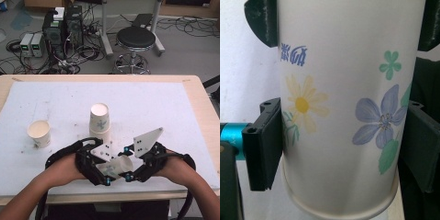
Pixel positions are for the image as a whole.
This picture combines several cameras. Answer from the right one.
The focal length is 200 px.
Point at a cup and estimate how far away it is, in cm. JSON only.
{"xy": [343, 114], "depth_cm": 6.9}
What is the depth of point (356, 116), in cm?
6.9
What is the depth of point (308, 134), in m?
0.076
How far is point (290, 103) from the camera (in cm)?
7.6
